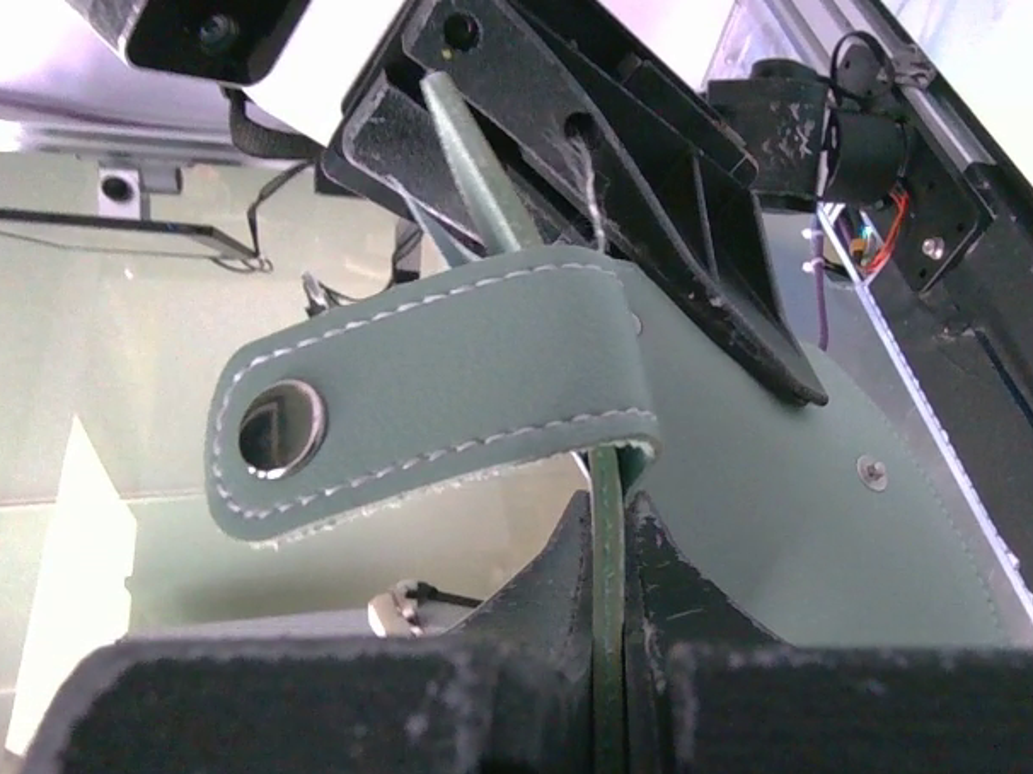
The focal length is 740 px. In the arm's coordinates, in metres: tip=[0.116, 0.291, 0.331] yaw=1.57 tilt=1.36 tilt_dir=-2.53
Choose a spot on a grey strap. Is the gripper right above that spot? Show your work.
Grey strap: pixel (474, 374)
Spot straight below the gripper: (870, 489)
Error right in the image: about 0.041 m (as if seen from straight overhead; perspective puts the point's pixel left of the landing spot)
Error up in the image: about 0.020 m
Image right, in the arm's axes = (cos(yaw), sin(yaw)) = (cos(1.57), sin(1.57)) = (0.001, 1.000)
Image up, in the arm's axes = (-sin(yaw), cos(yaw)) = (-1.000, 0.001)
Move = error right * image right + error up * image up = 0.041 * (0.001, 1.000) + 0.020 * (-1.000, 0.001) = (-0.020, 0.041) m
New position = tip + move = (0.116, 0.291) + (-0.020, 0.041) = (0.096, 0.332) m
Distance to move = sqrt((-0.020)^2 + 0.041^2) = 0.046 m
Lined up (within 0.02 m)? 0.046 >= 0.02, so no
